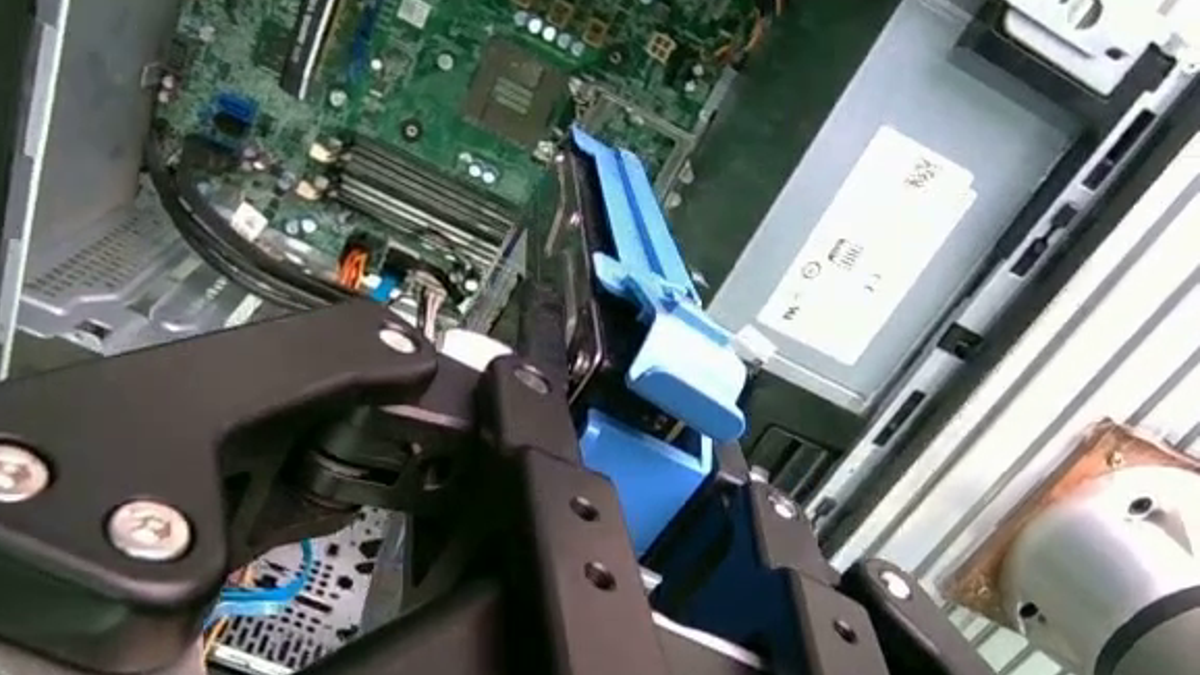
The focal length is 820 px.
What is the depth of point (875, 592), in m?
0.11
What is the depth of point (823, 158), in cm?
27.7
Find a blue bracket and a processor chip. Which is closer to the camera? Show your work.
Blue bracket: pixel (686, 370), depth ≈ 13.1 cm
Processor chip: pixel (515, 94), depth ≈ 39.9 cm
Comparison: 13.1 < 39.9
Closer to the camera: blue bracket
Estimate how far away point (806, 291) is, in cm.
30.1
